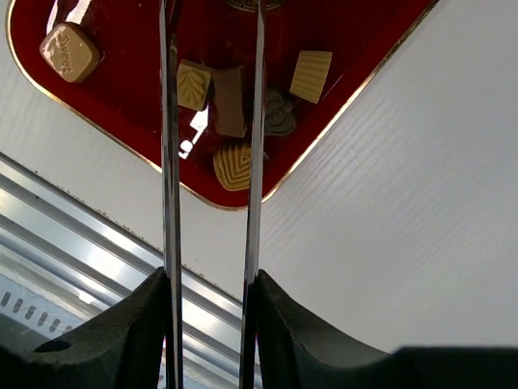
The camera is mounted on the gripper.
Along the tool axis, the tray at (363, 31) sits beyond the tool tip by 121 mm.
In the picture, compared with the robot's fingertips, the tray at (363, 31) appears higher.
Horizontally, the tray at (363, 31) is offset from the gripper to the right.
